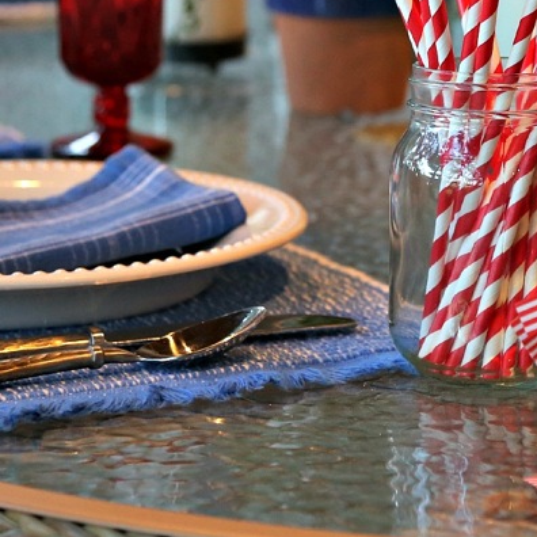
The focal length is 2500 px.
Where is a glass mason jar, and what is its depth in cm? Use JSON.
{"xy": [484, 216], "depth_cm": 101.0}
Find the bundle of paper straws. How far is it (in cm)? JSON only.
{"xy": [502, 151], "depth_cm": 101.6}
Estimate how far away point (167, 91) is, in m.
1.784
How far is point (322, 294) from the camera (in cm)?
115.7
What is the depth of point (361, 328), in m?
1.101
